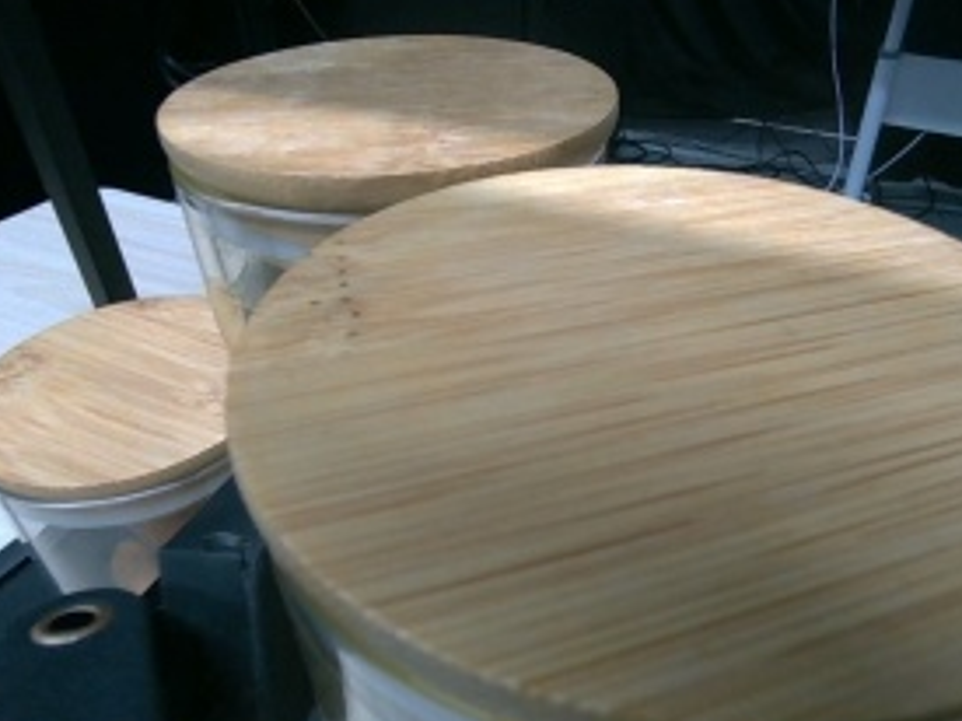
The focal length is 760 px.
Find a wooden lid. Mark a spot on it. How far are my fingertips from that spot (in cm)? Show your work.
Where the fingertips would meet: pixel (607, 467), depth ≈ 11.2 cm
Wooden lid: pixel (334, 127), depth ≈ 10.1 cm
Ahead = object depth - fingertip depth = 10.1 - 11.2 = -1.1 cm
Right of the fingertips ≈ -3.7 cm
Down from the fingertips ≈ -4.6 cm
Total distance = √(ahead² + right² + down²) = √((-1.1)² + (-3.7)² + (-4.6)²) = 6.0 cm
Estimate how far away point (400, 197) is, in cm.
8.7
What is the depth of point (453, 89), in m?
0.114
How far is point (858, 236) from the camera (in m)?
0.092
